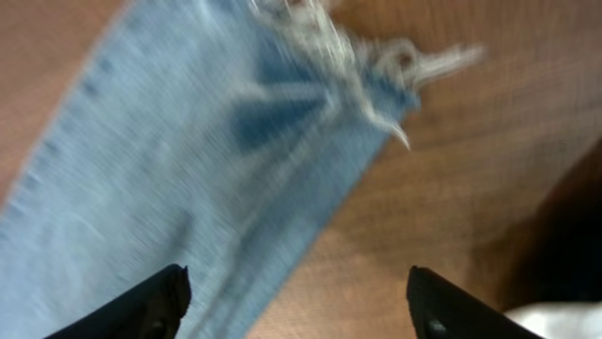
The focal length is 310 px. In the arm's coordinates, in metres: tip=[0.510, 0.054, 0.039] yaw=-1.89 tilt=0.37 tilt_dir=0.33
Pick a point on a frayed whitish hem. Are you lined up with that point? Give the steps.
Frayed whitish hem: at (357, 75)
Going straight down, the gripper lands at: (322, 229)
Error right in the picture ≈ 0.014 m
Error up in the picture ≈ 0.068 m
Picture right, in the arm's axes = (cos(yaw), sin(yaw)) = (cos(-1.89), sin(-1.89)) = (-0.314, -0.949)
Picture up, in the arm's axes = (-sin(yaw), cos(yaw)) = (0.949, -0.314)
Move = error right * picture right + error up * picture up = 0.014 * (-0.314, -0.949) + 0.068 * (0.949, -0.314) = (0.060, -0.035) m
Goal = tip + move = (0.510, 0.054) + (0.060, -0.035) = (0.570, 0.019) m
Distance to move = sqrt(0.060^2 + (-0.035)^2) = 0.069 m
Lined up (within 0.02 m)? 0.069 >= 0.02, so no
